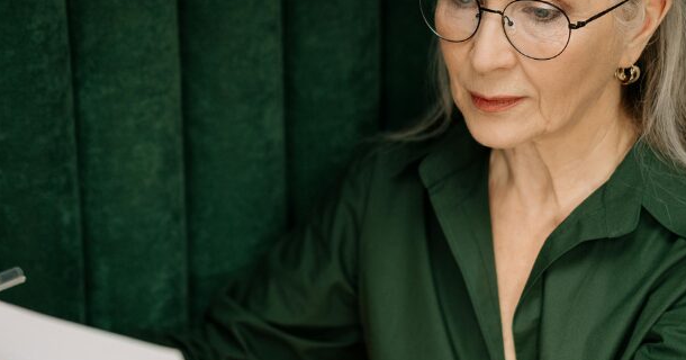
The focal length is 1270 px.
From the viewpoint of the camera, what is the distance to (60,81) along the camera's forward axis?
4.89 feet

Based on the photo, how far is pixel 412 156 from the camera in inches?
62.7

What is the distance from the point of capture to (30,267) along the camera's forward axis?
1.55m

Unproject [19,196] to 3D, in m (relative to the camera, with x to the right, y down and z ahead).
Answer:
(-0.39, 0.02, 1.51)

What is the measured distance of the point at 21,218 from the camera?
5.01 ft

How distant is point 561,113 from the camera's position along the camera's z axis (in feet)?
4.48

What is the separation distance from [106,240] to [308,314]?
27 centimetres

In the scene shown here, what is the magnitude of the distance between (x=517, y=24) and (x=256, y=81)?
437 millimetres

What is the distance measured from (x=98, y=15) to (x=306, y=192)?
406 mm

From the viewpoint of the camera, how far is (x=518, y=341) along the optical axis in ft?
4.69

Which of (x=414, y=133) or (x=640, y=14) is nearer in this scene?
(x=640, y=14)

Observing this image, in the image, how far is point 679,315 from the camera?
4.37 feet

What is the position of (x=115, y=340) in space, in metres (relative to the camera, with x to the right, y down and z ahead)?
(-0.16, 0.12, 0.91)

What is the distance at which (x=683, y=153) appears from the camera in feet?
4.71

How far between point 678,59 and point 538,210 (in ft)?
0.77

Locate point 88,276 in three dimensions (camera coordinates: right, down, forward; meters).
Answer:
(-0.32, 0.12, 1.62)

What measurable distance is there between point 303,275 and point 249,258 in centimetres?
14

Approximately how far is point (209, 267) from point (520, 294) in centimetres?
45

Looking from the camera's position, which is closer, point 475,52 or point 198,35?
point 475,52

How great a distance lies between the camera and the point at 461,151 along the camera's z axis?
1.56 meters
